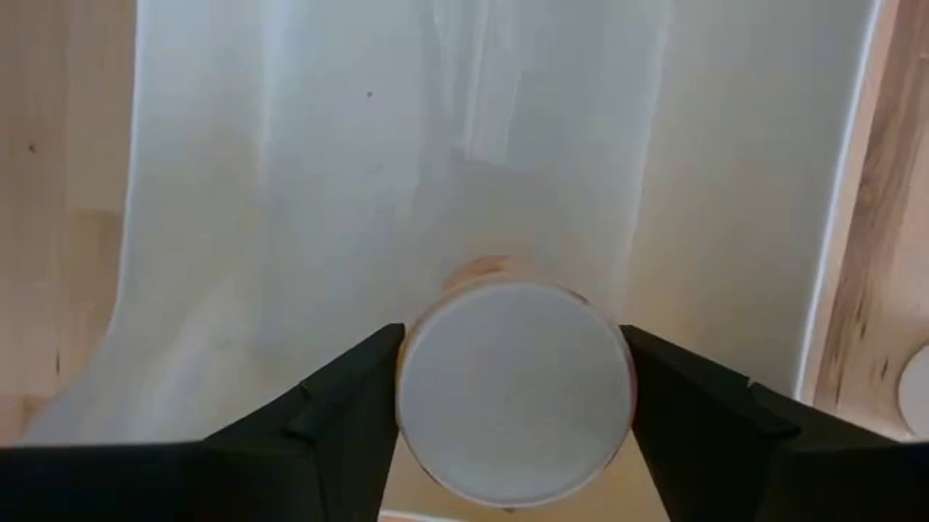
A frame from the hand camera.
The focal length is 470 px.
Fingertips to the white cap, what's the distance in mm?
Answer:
26 mm
